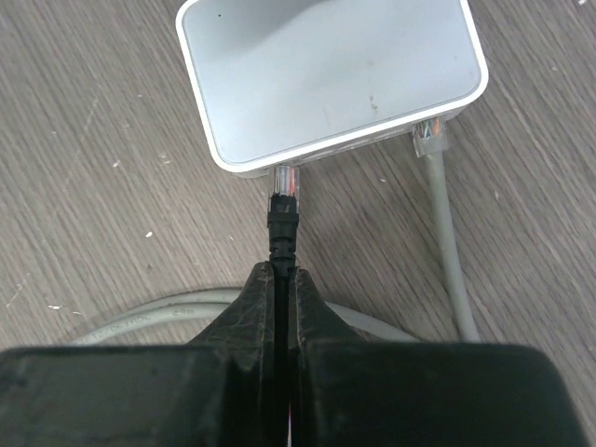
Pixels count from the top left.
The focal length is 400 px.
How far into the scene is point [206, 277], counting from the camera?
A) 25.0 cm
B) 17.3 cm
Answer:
B
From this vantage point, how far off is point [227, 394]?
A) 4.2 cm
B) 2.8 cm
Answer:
A
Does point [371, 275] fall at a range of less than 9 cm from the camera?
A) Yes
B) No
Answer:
B
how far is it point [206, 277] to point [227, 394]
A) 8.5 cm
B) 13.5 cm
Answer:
B
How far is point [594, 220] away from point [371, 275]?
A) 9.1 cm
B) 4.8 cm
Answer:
A
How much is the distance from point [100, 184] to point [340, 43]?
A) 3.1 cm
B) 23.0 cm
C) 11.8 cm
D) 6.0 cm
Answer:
C
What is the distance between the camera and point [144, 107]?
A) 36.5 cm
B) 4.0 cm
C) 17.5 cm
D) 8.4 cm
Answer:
C
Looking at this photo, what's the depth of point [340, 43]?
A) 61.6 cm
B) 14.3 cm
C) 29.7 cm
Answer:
B
